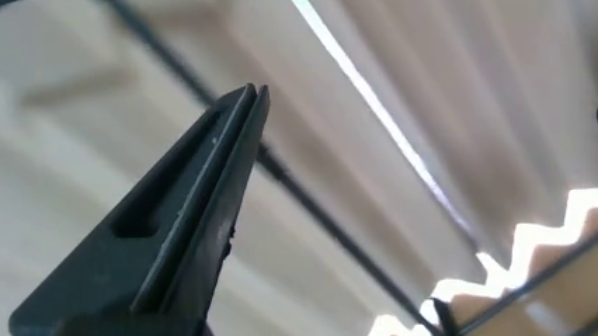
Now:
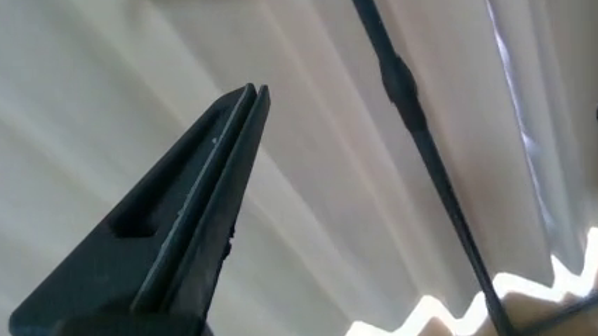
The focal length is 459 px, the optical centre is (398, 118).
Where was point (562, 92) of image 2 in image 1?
[437, 112]
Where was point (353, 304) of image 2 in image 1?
[301, 332]
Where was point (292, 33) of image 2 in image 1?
[173, 109]
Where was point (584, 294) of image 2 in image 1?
[514, 284]
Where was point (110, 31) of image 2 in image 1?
[6, 138]
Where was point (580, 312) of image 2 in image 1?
[512, 301]
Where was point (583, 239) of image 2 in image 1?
[501, 235]
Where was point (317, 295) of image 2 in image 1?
[265, 330]
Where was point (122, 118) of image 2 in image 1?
[36, 209]
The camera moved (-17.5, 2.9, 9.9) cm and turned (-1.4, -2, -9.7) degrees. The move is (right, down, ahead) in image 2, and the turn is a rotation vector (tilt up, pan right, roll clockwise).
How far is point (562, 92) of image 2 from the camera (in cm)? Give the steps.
Match in image 1: (437, 112)
Lens distortion: small
Without the rotation = (437, 112) rotated by (1.4, 2, 9.7) degrees = (455, 109)
Parallax in x = 455 - 562 = -107 px
Pixels from centre = 455 - 398 = 57 px
Depth = (focal length · move right - pixels from centre · move ahead) / parallax = (459 · (-17.5) - 57 · 9.9) / (-107) = (-8032.5 - 564.3) / (-107) = -8596.8 / (-107) = 80.3 cm
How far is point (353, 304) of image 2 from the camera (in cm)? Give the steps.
Match in image 1: (301, 332)
Lens distortion: small
Without the rotation = (301, 332) rotated by (1.4, 2, 9.7) degrees = (285, 299)
Parallax in x = 285 - 353 = -68 px
Pixels from centre = 285 - 398 = -113 px
Depth = (focal length · move right - pixels from centre · move ahead) / parallax = (459 · (-17.5) - (-113) · 9.9) / (-68) = (-8032.5 - (-1118.7)) / (-68) = -6913.8 / (-68) = 101.7 cm
